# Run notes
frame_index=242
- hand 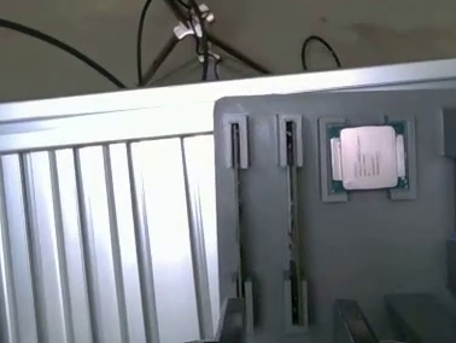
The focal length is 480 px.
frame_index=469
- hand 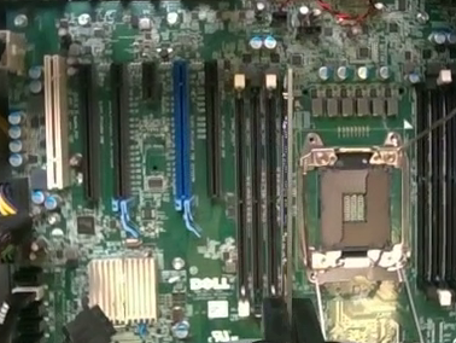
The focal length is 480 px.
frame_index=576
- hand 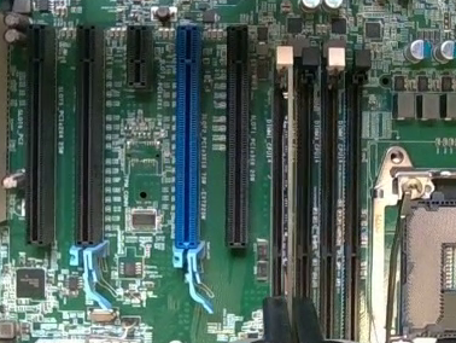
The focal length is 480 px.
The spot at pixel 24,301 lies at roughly twenty-one centimetres from the camera.
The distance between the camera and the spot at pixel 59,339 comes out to twenty-one centimetres.
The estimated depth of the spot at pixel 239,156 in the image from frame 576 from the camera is nineteen centimetres.
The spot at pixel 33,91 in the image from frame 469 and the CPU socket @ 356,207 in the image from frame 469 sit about twenty-three centimetres from each other.
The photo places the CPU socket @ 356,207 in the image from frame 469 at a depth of thirty-three centimetres.
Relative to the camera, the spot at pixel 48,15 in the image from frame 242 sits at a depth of one hundred nineteen centimetres.
